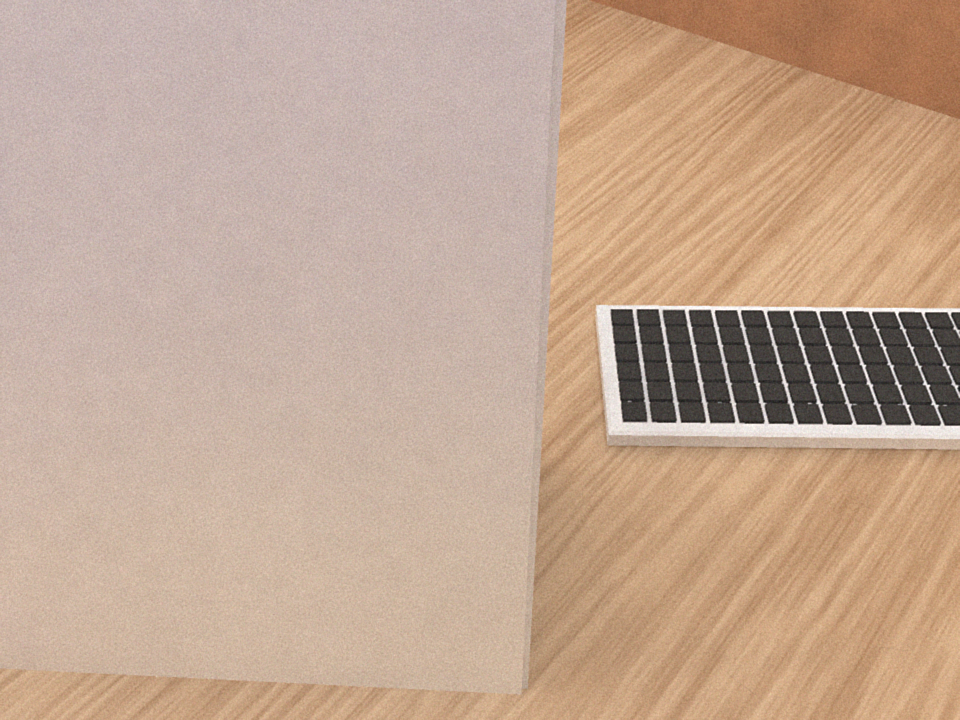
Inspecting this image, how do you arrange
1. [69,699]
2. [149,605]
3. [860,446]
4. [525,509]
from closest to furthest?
[525,509]
[149,605]
[69,699]
[860,446]

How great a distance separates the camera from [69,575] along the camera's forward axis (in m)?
0.503

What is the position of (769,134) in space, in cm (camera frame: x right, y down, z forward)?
(26.9, -20.9, 96.9)

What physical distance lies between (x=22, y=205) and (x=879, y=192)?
745mm

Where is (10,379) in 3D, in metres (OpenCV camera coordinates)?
(-0.185, 0.008, 0.412)

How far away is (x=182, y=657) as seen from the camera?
21.63 inches

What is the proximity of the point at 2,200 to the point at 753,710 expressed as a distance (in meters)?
0.434

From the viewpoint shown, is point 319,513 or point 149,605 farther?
point 149,605

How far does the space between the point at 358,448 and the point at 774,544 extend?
12.23 inches

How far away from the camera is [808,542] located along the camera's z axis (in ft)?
2.062

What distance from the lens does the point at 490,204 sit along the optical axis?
343 millimetres

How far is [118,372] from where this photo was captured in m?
0.406

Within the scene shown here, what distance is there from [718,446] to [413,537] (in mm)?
285

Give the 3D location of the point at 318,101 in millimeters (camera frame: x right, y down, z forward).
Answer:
(-50, -79, 320)

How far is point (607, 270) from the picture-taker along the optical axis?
0.821 m

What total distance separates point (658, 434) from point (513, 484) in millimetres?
258

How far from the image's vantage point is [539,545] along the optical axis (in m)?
0.627

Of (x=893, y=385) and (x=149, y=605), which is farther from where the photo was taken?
(x=893, y=385)

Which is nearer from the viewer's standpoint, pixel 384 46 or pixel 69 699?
pixel 384 46

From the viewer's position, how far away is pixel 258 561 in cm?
48.7

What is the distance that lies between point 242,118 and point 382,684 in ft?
1.116

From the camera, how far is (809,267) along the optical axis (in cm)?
82.3

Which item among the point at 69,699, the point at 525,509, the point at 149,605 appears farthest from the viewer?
the point at 69,699
